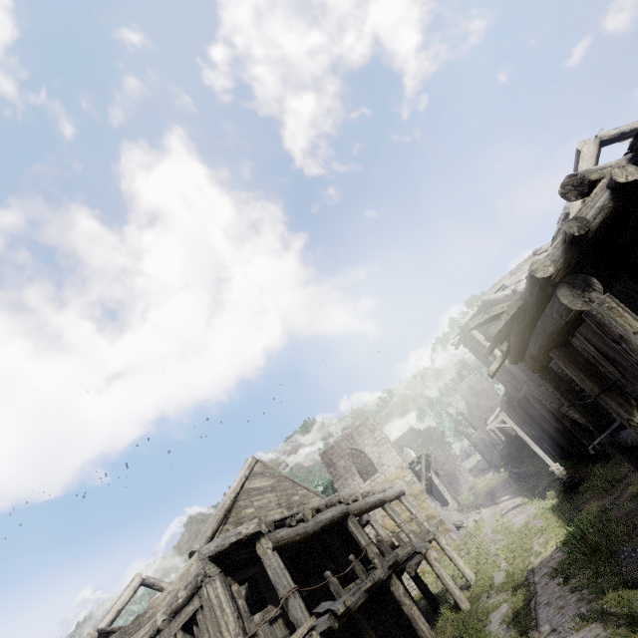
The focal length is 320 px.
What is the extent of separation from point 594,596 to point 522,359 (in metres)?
5.28

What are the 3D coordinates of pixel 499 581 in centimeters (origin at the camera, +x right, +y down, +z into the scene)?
(651, 945, 1148)

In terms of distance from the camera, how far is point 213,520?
10.8 metres

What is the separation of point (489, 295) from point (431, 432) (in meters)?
33.8

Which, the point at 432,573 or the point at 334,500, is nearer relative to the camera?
the point at 334,500

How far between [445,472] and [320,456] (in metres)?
25.9

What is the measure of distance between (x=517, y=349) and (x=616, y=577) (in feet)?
18.3

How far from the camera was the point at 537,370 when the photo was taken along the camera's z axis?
809 cm

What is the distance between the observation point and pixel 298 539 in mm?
9398

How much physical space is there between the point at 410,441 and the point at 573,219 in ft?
164

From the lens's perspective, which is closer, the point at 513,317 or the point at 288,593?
the point at 513,317

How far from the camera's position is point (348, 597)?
7.69 m

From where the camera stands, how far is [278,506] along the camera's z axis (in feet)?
44.2

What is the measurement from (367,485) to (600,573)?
20.9 meters

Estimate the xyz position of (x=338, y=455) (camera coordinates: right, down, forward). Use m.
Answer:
(1.75, 12.28, 28.80)

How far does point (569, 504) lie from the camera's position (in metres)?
14.8

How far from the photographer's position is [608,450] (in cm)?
1838

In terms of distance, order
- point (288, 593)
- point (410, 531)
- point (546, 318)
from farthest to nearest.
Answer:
1. point (410, 531)
2. point (288, 593)
3. point (546, 318)

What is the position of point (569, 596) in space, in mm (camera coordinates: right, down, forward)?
(6045, 6694, 7691)

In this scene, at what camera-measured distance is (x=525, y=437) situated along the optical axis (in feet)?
61.6

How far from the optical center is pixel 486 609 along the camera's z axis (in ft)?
34.0

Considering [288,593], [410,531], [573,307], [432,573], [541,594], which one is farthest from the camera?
[432,573]
